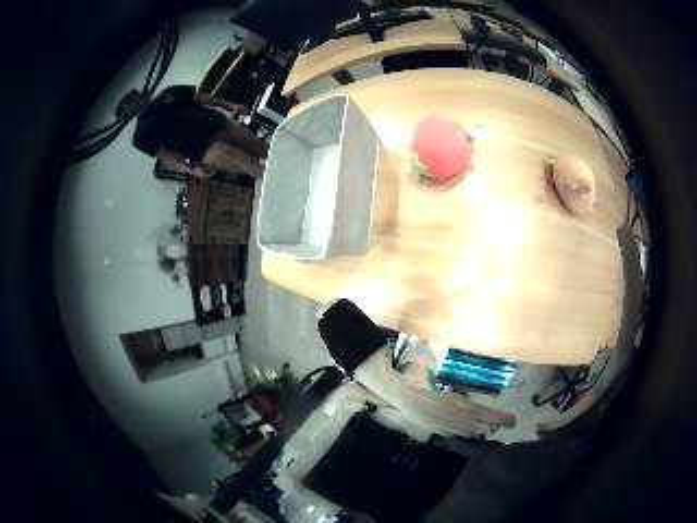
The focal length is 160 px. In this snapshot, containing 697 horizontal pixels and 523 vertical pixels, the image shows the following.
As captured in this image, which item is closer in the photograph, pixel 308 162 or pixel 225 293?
pixel 308 162

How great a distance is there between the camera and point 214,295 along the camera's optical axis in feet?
6.215

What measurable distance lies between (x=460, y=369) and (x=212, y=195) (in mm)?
2624

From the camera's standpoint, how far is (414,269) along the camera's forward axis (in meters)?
0.346

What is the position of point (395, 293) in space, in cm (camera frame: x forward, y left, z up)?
(37.1, -11.2, -8.4)

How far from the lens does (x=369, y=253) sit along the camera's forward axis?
1.320 feet

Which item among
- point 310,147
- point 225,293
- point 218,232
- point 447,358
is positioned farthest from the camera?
point 225,293

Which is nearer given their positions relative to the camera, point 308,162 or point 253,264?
point 308,162

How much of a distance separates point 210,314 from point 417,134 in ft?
9.767

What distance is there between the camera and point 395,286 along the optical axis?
0.371 meters

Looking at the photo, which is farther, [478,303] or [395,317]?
[395,317]

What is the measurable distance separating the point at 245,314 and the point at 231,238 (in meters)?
1.269

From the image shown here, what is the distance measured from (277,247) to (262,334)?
2.294 meters

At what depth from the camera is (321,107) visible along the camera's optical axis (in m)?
0.291

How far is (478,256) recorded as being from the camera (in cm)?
27.5

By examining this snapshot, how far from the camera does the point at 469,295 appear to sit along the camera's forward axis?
285 millimetres

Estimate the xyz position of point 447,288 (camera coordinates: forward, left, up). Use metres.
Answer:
(0.310, -0.210, -0.067)

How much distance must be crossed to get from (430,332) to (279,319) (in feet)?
6.199

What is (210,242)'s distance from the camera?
5.518 feet

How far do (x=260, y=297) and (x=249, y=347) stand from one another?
122.0 centimetres

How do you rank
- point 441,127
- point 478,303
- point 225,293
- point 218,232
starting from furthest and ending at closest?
point 225,293 > point 218,232 > point 478,303 > point 441,127

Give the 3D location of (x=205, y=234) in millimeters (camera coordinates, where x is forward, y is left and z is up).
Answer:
(1621, 1749, 282)

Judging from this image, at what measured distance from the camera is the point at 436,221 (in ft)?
1.041
